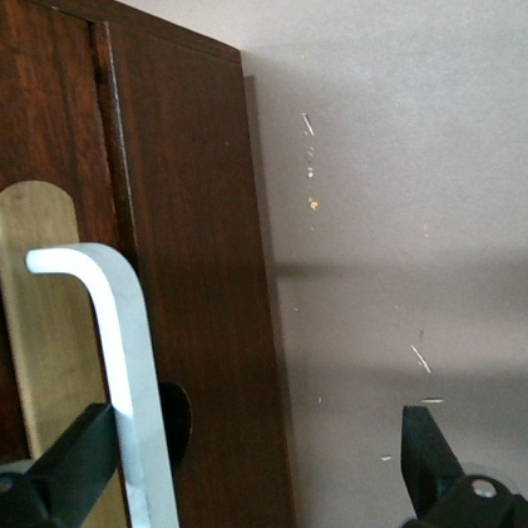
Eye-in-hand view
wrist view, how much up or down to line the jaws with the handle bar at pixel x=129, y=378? Up: 22 millimeters
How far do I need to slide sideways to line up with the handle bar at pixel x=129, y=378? Left: 36 millimeters
